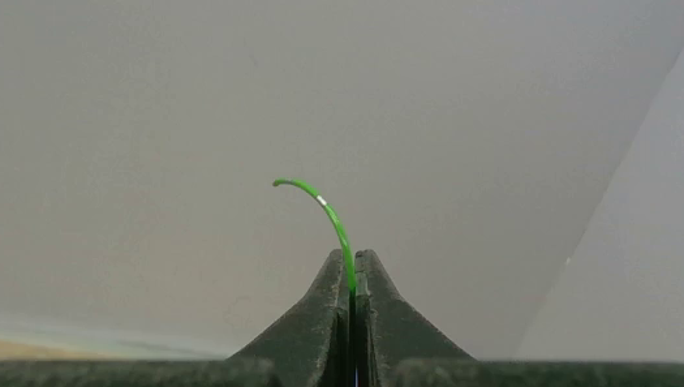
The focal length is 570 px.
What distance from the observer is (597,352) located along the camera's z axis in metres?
0.621

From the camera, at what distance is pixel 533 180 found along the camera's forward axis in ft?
2.187

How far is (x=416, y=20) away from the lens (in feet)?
1.856

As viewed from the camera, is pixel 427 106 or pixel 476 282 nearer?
pixel 427 106

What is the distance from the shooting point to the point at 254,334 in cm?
79.2

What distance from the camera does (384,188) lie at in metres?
0.671

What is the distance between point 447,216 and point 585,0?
0.284 metres

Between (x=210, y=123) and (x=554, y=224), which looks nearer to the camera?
(x=210, y=123)

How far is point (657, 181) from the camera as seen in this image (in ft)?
1.901

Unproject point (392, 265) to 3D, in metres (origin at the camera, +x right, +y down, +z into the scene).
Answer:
(0.066, 0.093, 0.732)

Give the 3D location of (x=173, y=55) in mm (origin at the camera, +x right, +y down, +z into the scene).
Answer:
(-171, -141, 584)

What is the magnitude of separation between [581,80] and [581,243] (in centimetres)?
21.2

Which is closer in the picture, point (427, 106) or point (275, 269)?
point (427, 106)

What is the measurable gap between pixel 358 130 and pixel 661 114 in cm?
32.5

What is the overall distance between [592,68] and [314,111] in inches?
11.76

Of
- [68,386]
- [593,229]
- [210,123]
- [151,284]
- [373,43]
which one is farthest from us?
[151,284]

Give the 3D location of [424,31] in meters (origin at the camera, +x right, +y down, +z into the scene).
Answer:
(0.083, -0.163, 0.572)

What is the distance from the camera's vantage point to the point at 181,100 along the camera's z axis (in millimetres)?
611

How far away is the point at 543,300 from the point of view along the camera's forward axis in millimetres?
763

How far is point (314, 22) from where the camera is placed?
22.31 inches

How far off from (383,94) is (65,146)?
14.08 inches

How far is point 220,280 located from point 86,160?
0.221 meters

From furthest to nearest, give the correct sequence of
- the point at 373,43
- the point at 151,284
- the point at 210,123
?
the point at 151,284
the point at 210,123
the point at 373,43
